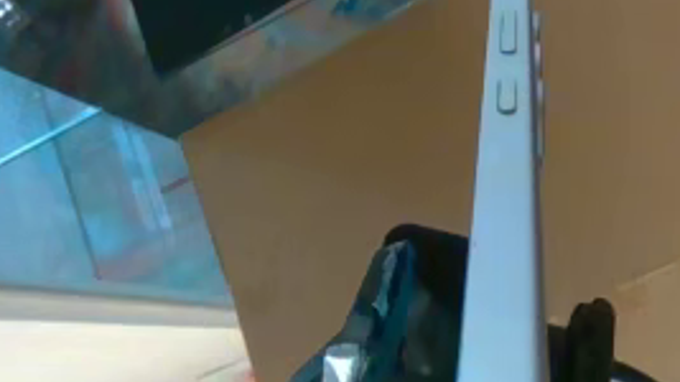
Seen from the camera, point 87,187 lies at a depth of 184 centimetres.
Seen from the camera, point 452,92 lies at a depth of 93 centimetres.
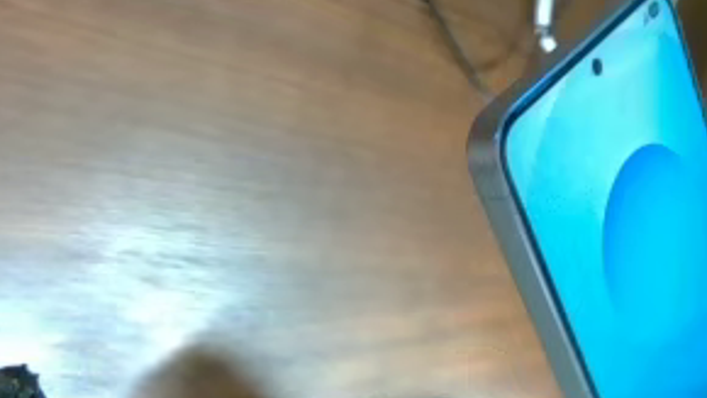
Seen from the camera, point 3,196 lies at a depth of 38 centimetres.
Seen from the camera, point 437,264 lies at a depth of 65 centimetres.
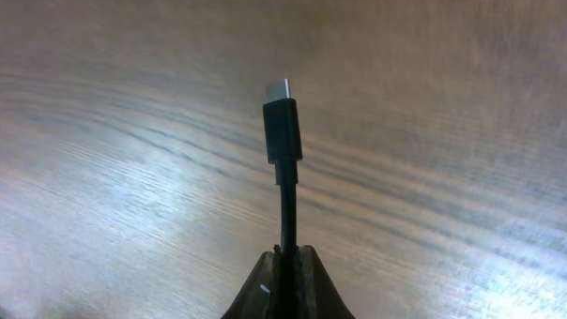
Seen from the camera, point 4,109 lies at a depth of 24 centimetres.
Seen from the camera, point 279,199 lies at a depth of 17 centimetres.
